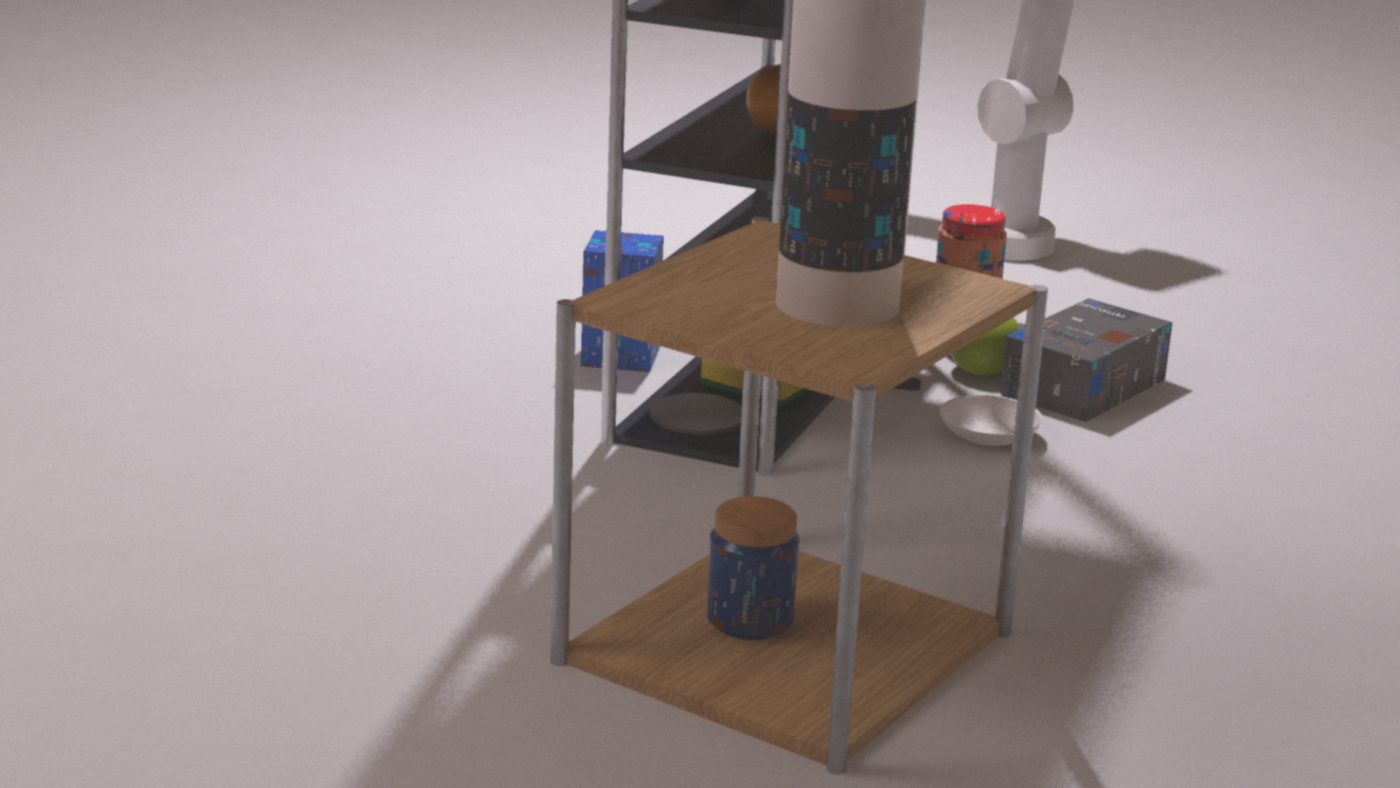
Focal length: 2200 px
1. I'd like the distance from the camera to the spot at (684, 586). Report lengths in m. Just the number.
1.76
2. Camera distance of the coaster at (697, 413) (m)? Just the number.
2.09
3. What distance is the spot at (1322, 202) from the camera at (m)? Just the number.
2.86
4. Looking at this photo, what's the depth of the jar at (753, 568) (m)? Just the number.
1.65
5. Find the depth of the bowl at (984, 418). Report lengths in m. Just the number.
2.13
